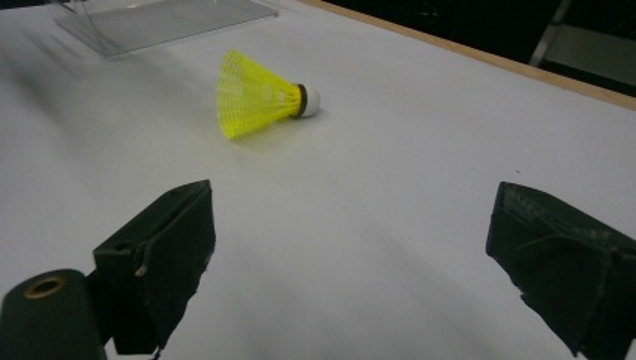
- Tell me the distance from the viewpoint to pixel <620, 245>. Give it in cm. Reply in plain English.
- In camera coordinates, pixel <620, 245> has a depth of 6.0 cm.
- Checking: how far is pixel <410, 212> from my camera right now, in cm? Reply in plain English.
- Measured from the camera, pixel <410, 212> is 20.8 cm away.
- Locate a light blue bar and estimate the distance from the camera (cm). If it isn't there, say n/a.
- n/a
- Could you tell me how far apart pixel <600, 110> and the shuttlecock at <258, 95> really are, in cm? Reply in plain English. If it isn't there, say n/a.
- The estimated distance from the shuttlecock at <258, 95> to pixel <600, 110> is 33.2 cm.
